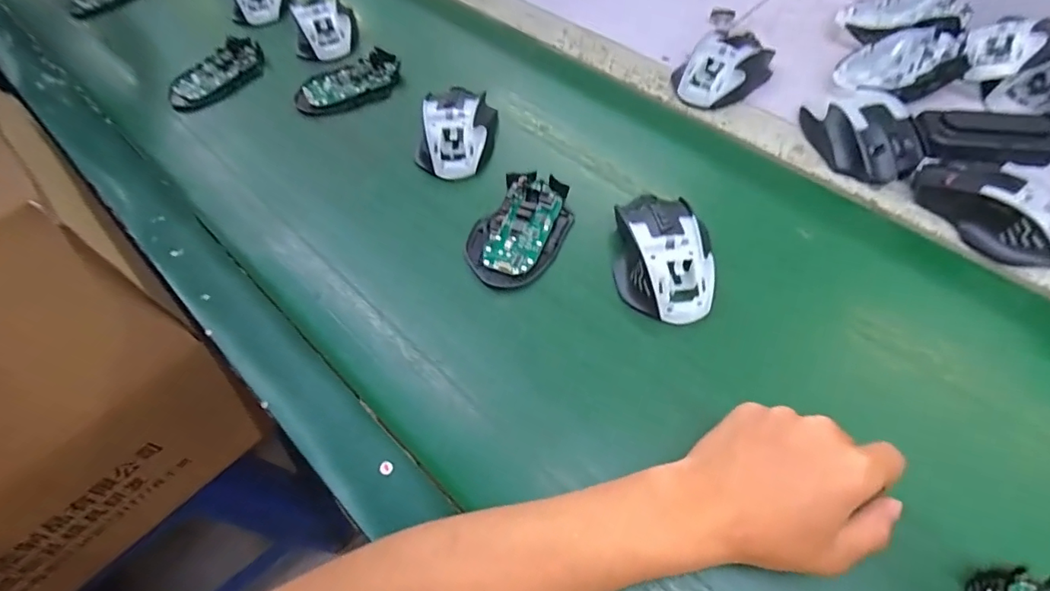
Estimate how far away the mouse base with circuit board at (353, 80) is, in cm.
55.9
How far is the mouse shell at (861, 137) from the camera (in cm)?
45.8
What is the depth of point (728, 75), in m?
0.503
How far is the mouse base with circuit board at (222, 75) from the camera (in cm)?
58.7
